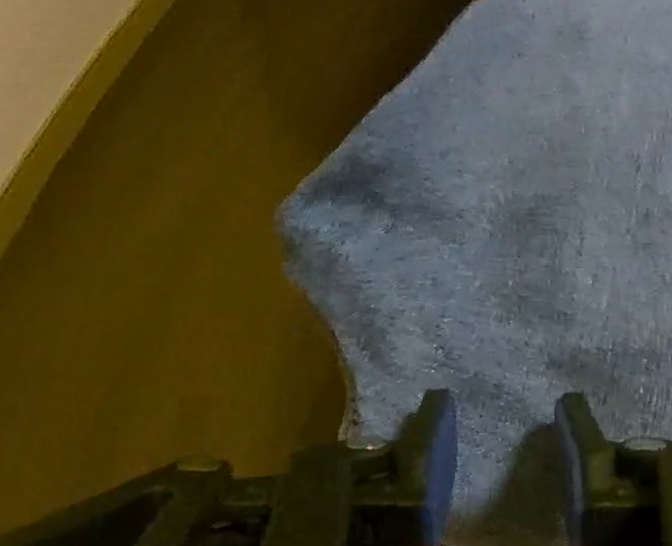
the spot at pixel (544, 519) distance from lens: 14.5 centimetres
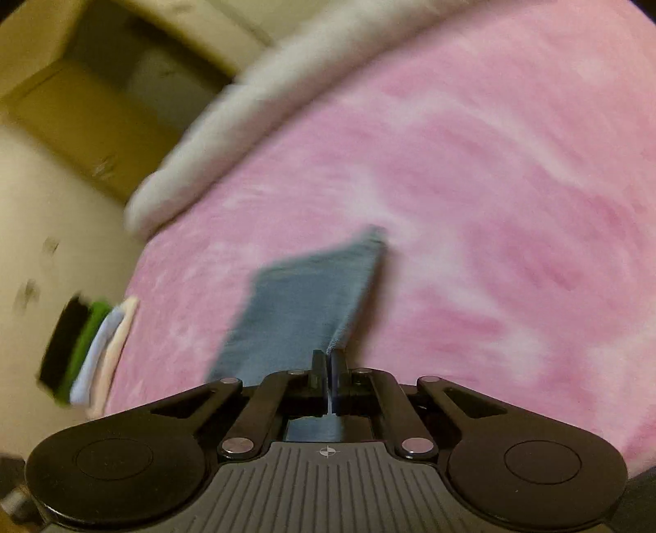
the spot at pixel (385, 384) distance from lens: 8.7 centimetres
